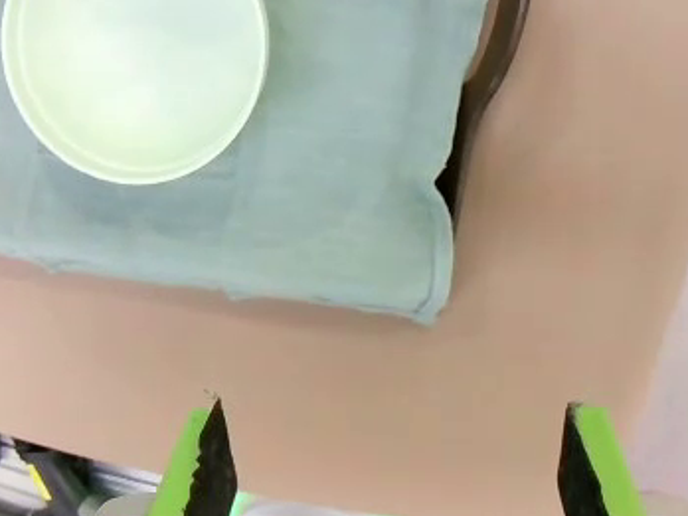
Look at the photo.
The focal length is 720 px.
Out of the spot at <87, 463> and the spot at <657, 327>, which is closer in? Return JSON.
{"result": "spot at <657, 327>"}
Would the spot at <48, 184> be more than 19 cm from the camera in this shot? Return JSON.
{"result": true}
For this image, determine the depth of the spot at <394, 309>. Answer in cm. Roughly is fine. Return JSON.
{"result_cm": 34}
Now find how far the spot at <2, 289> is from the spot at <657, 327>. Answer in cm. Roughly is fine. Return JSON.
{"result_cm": 36}
